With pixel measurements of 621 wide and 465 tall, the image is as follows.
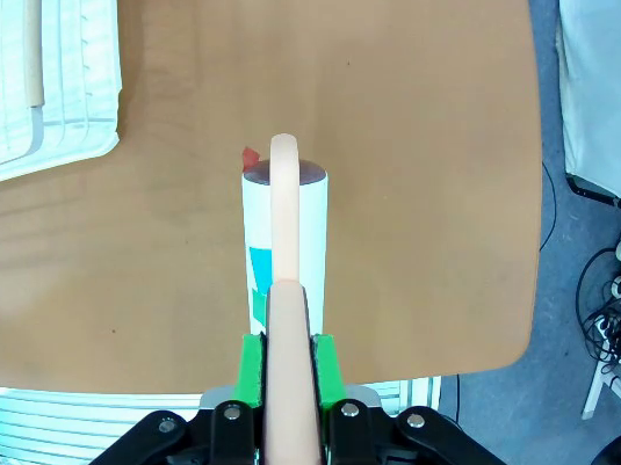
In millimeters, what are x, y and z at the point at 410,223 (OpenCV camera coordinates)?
(96, -10, 398)

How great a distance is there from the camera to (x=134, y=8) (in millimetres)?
347

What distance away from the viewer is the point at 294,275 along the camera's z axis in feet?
0.58

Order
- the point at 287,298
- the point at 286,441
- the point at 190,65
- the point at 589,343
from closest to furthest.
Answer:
1. the point at 286,441
2. the point at 287,298
3. the point at 190,65
4. the point at 589,343

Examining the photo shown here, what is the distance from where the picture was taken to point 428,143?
38.2 cm

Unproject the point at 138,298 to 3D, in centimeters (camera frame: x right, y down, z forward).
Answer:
(-18.0, 6.8, 41.1)

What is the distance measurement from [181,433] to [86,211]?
1.170ft

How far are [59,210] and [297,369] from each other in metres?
0.37

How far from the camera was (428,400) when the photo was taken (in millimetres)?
550

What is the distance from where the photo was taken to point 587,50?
2.854ft

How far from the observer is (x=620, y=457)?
138.5 cm

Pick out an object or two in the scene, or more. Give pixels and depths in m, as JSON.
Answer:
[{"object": "handle", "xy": [286, 356], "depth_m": 0.136}, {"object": "roll", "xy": [284, 245], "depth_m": 0.175}]

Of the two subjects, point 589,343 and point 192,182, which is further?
point 589,343

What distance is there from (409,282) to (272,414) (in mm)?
315

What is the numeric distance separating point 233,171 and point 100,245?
16.2 centimetres

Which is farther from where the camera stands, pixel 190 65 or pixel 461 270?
pixel 461 270

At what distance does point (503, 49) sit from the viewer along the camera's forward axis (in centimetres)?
36.2

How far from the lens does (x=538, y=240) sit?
16.14 inches
